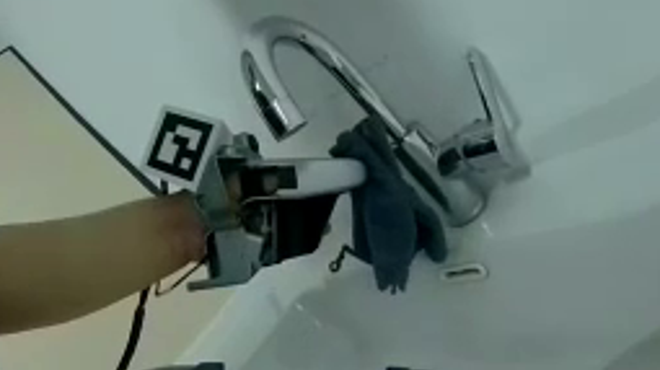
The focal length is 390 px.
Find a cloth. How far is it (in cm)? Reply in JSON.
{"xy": [386, 205], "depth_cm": 31.9}
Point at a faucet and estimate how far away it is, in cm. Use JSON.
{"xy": [353, 84], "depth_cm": 34.1}
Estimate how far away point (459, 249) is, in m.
0.35
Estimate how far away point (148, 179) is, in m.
1.08
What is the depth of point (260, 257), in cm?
33.6
